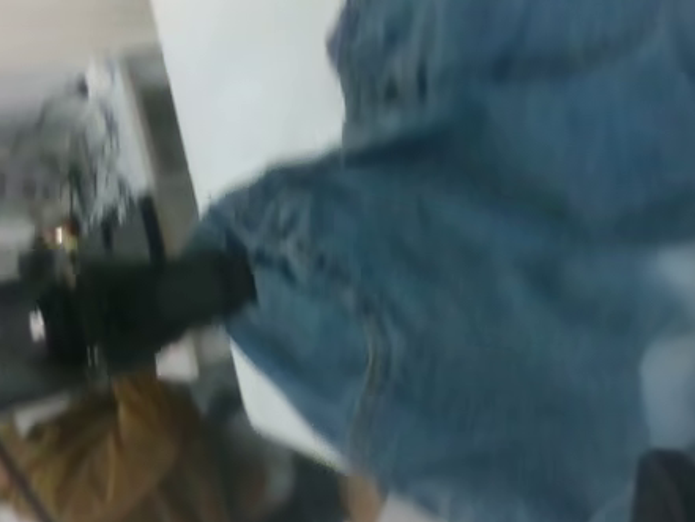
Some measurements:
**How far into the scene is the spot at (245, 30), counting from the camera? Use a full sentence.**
The camera depth at the spot at (245, 30) is 28.5 in.

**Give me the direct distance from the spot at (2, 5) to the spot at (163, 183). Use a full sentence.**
From the spot at (2, 5) to the spot at (163, 183) it is 28.8 in.

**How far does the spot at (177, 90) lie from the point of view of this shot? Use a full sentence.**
Measured from the camera, the spot at (177, 90) is 36.8 in away.

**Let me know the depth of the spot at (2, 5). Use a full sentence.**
The distance between the lens and the spot at (2, 5) is 37.8 in.

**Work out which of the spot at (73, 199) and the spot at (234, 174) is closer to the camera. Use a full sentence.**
For the spot at (73, 199) versus the spot at (234, 174), closer to the camera is the spot at (234, 174).

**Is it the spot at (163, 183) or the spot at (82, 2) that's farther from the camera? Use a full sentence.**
Ranking the spot at (163, 183) and the spot at (82, 2) by depth, the farther comes out as the spot at (163, 183).

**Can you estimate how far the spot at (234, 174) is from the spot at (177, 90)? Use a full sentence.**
As the crow flies, the spot at (177, 90) to the spot at (234, 174) is 5.7 in.

